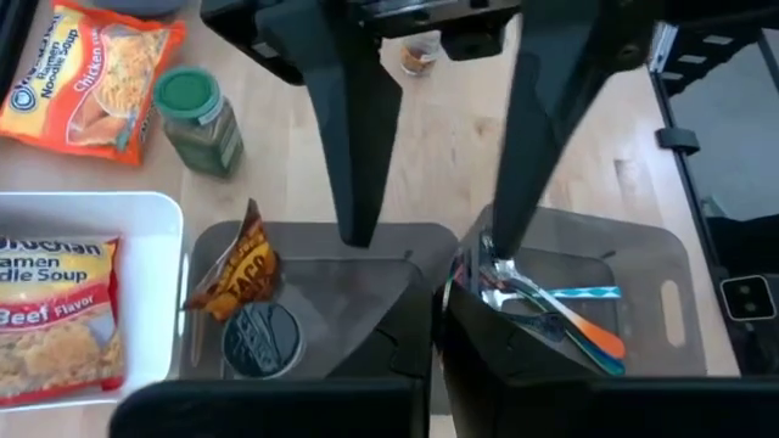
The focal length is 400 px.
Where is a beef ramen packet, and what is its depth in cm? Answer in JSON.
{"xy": [55, 309], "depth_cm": 26.1}
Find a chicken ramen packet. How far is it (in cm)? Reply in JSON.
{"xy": [91, 73], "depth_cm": 34.2}
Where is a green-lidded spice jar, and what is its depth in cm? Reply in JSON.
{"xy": [201, 116], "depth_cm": 27.7}
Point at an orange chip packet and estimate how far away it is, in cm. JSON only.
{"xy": [237, 274], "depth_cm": 25.3}
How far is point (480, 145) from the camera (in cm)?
43.7
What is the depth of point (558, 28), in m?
0.092
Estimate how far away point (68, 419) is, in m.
0.286
